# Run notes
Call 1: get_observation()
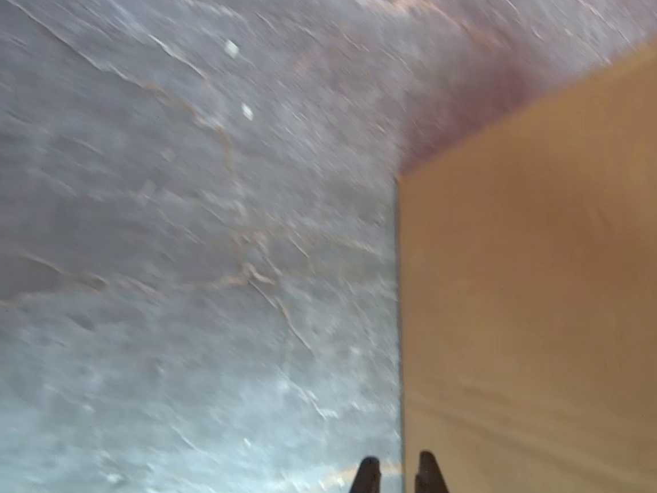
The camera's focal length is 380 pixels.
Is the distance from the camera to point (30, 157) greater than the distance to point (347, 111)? no
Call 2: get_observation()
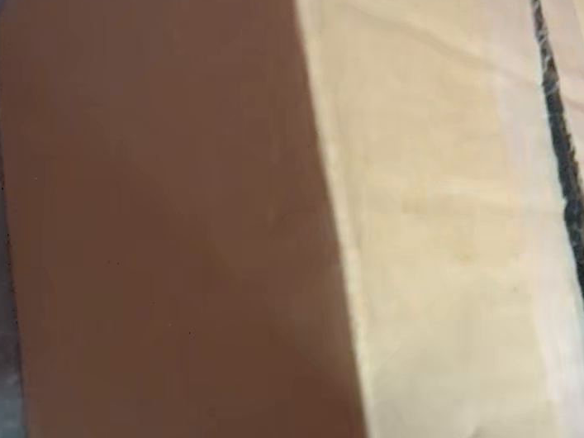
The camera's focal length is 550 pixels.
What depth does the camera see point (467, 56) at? 9.1 cm, roughly.
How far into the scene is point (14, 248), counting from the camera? Its depth is about 19.9 cm.
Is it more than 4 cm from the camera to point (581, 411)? yes
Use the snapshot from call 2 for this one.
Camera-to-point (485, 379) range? I'd say 7.5 cm.
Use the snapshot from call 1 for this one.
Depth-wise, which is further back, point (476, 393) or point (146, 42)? Point (146, 42), I'd say.
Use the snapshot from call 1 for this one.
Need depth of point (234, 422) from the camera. Around 18.2 cm.
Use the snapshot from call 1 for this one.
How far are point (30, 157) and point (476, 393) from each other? Roughly 19.8 cm.
